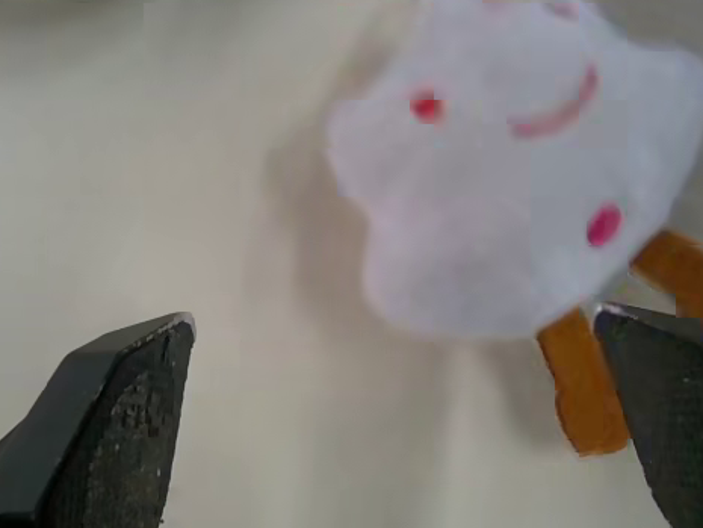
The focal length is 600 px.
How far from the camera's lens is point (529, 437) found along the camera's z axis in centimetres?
13.9

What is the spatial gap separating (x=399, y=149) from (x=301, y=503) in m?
0.089

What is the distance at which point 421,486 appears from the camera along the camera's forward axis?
5.42 inches

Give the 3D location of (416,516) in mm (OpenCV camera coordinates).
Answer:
(15, 58, 135)

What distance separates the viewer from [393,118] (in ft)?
0.514

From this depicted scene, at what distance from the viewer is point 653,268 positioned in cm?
14.4

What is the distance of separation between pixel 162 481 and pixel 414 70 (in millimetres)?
128

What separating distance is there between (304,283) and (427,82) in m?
0.065

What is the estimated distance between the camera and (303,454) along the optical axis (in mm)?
139

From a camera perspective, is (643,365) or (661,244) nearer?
(643,365)

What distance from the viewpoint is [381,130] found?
0.156 meters

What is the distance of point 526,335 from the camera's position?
0.462 feet

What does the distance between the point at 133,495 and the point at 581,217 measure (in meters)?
0.114

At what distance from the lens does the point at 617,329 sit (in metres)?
0.097

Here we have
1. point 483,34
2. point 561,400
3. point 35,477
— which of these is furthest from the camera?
point 483,34

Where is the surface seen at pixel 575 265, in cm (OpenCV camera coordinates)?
(5.2, 0.0, 13.9)

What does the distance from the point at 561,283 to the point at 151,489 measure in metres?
0.099

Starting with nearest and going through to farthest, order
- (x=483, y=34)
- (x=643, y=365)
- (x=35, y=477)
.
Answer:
(x=35, y=477) → (x=643, y=365) → (x=483, y=34)

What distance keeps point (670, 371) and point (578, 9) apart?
12.7 cm

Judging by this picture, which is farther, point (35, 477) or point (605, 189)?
point (605, 189)

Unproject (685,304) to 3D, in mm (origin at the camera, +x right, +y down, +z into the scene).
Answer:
(80, 10, 142)

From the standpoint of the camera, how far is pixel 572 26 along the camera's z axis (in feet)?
0.541

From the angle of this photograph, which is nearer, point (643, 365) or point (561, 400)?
point (643, 365)
